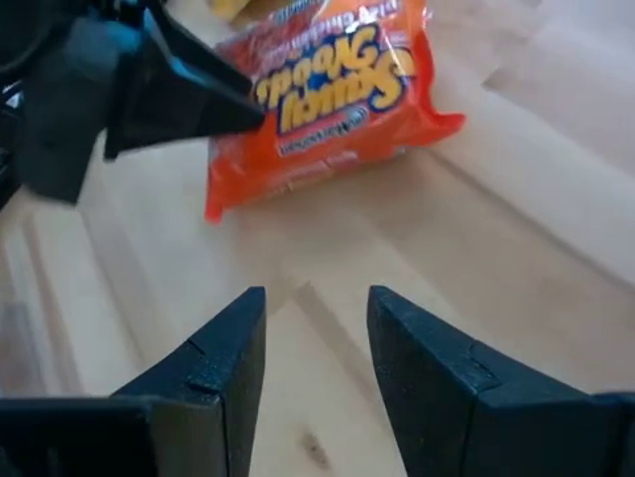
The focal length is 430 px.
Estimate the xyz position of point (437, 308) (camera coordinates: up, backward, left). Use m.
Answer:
(-0.031, -0.199, -0.054)

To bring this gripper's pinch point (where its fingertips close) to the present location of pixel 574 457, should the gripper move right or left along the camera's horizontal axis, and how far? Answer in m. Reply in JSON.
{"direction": "right", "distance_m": 0.025}

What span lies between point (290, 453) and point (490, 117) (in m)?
0.19

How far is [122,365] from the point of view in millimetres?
274

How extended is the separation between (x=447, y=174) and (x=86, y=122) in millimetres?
161

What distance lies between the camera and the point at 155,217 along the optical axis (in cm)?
30.2

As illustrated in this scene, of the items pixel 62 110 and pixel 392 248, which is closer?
pixel 62 110

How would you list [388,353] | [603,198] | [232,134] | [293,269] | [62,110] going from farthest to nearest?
[293,269], [232,134], [603,198], [62,110], [388,353]

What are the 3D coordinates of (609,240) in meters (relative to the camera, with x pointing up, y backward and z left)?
(-0.001, -0.177, -0.115)

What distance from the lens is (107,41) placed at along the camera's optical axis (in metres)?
0.12

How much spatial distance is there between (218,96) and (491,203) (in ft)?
0.44

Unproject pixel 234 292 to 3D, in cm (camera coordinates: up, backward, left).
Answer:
(-3.2, -25.2, 4.9)

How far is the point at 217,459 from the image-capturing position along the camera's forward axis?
5.2 centimetres

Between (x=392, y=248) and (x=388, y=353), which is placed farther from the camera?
(x=392, y=248)

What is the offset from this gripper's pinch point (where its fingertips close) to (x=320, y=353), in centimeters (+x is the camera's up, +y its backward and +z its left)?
(-3.9, -10.7, 0.1)

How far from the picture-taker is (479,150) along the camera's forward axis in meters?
0.21

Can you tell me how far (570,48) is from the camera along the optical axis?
0.21 m

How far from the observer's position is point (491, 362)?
2.77 inches

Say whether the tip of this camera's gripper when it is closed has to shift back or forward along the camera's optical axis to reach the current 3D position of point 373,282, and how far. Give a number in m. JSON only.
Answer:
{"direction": "forward", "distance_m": 0.106}

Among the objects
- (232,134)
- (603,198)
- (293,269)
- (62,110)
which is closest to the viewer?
(62,110)

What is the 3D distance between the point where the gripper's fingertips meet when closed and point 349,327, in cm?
10.9

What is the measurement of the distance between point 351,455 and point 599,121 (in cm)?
18.2

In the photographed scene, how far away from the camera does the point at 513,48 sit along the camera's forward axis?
0.22m

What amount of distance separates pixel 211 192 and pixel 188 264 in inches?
2.40

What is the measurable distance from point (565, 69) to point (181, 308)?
24.2cm

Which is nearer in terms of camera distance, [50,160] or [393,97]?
[50,160]

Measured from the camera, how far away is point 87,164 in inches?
5.18
